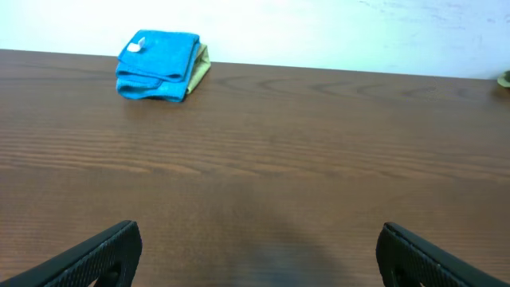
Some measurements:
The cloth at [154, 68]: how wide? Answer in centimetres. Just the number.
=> 12.0
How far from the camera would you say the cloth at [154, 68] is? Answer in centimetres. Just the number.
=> 43.5
